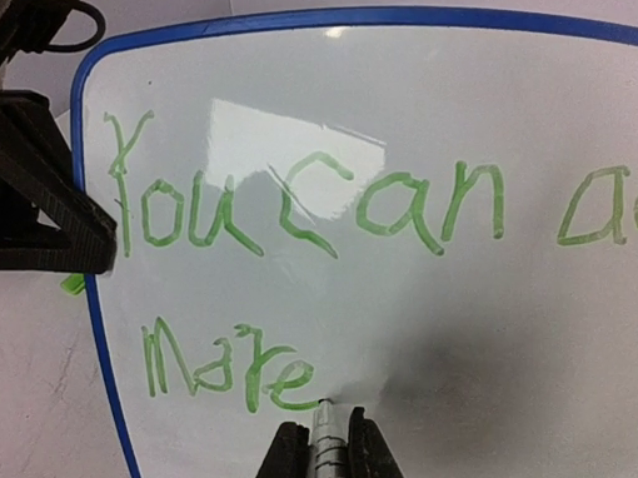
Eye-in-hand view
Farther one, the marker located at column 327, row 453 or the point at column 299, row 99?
The point at column 299, row 99.
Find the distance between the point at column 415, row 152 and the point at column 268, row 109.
4.3 cm.
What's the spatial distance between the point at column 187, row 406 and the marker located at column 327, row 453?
9.0 cm.
